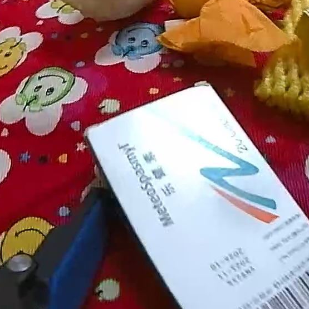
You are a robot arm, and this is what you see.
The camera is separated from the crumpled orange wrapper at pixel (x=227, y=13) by 5.3 inches.
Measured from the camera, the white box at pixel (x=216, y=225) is 3.9 inches away.
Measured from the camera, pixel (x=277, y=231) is 3.8 inches away.
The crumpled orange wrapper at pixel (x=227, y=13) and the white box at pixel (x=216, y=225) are 3.5 inches apart.
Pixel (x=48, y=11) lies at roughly 7.1 inches from the camera.
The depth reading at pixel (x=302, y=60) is 5.0 inches.
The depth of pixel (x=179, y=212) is 4.0 inches.
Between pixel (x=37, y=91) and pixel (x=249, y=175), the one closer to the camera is pixel (x=249, y=175).
